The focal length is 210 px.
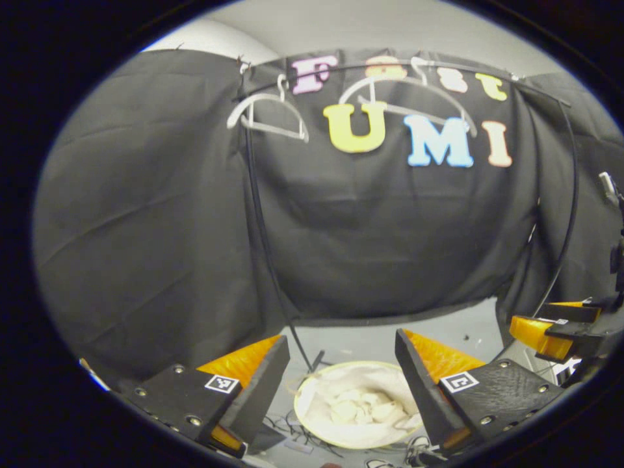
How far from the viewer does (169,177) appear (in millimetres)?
749

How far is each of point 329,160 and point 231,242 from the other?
2.269 feet

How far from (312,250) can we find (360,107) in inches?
34.54

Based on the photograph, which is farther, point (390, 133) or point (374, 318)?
point (374, 318)

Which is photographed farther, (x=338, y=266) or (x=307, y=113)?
(x=338, y=266)

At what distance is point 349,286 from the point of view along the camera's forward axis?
1155 millimetres

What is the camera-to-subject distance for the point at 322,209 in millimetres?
1007

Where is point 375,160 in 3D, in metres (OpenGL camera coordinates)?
(0.286, 0.393, -0.878)

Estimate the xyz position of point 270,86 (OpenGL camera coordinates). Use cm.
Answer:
(-26.6, 91.7, -85.0)

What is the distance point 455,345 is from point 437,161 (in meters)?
1.25

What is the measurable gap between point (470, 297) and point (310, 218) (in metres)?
1.32

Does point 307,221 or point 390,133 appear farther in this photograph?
point 307,221

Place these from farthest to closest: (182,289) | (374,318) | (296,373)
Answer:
(374,318) → (296,373) → (182,289)

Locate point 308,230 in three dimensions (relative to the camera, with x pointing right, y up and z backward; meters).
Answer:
(-0.019, 0.021, -1.074)

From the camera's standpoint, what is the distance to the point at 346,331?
126.7 cm

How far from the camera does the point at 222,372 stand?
0.09 m

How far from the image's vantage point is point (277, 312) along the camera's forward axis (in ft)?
4.38

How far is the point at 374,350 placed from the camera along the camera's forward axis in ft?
3.47

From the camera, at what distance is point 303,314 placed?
1386 mm

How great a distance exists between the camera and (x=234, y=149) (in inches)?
41.44

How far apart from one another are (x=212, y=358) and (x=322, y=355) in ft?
2.17

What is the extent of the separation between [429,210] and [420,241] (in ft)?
0.64

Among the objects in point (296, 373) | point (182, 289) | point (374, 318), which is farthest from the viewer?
point (374, 318)
